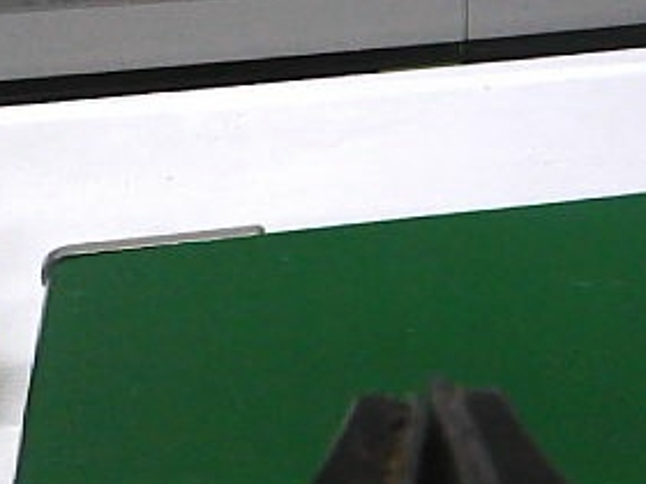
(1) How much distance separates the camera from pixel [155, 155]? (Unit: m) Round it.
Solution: 0.56 m
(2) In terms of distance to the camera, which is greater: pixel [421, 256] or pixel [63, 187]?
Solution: pixel [63, 187]
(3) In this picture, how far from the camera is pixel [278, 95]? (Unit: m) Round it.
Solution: 0.58 m
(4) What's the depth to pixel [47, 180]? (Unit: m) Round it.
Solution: 0.55 m
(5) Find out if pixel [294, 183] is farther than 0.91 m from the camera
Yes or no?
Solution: no
